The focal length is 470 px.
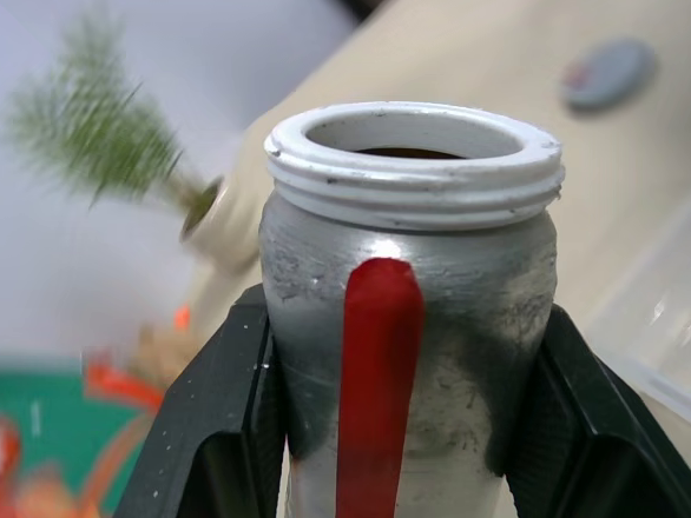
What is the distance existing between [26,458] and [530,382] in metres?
0.400

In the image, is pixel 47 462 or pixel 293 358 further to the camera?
pixel 47 462

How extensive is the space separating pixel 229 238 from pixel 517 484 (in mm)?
481

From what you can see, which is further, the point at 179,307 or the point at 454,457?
the point at 179,307

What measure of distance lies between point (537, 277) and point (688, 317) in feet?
0.633

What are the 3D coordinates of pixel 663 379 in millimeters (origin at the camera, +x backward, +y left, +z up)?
(-196, -137, -52)

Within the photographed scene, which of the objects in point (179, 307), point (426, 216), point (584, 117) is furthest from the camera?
point (179, 307)

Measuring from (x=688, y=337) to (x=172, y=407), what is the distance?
0.223 m

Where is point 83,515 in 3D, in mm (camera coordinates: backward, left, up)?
(-342, 194, -190)

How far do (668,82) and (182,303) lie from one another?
577 mm

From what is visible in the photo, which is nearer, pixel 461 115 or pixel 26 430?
pixel 461 115

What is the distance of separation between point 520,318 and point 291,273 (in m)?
0.031

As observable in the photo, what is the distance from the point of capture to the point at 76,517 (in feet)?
1.114

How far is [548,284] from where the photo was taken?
2.56 inches

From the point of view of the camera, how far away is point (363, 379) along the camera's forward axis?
0.197 ft

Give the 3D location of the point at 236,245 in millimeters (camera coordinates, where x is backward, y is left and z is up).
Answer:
(-527, 123, 15)

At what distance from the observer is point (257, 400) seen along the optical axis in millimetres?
61

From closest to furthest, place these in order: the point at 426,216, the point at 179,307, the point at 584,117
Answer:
the point at 426,216
the point at 584,117
the point at 179,307

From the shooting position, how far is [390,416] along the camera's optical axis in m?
0.062

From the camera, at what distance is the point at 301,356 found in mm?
65

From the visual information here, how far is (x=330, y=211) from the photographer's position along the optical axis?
5.8 cm

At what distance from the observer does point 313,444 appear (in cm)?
7.1

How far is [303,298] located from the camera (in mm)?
62
